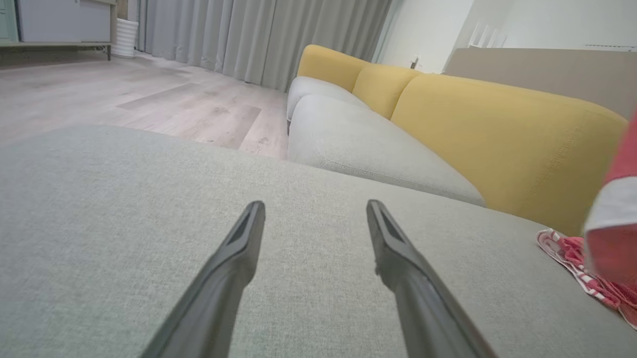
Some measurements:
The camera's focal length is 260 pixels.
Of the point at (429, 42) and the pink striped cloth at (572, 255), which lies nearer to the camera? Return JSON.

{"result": "pink striped cloth at (572, 255)"}

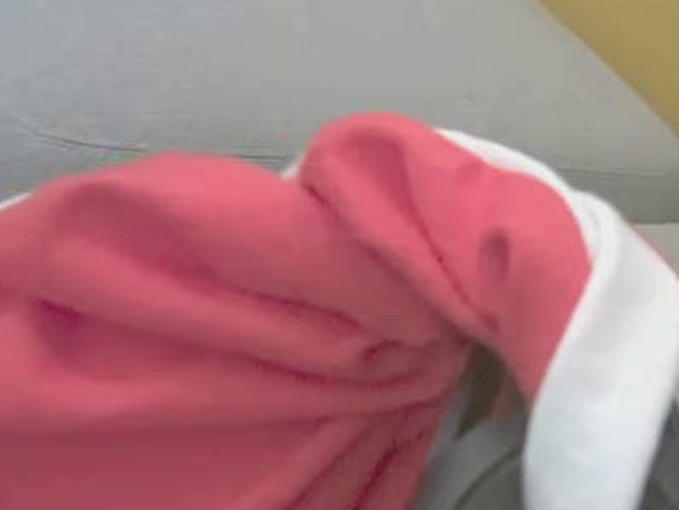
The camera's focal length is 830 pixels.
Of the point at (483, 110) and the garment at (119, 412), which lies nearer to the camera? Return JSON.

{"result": "garment at (119, 412)"}

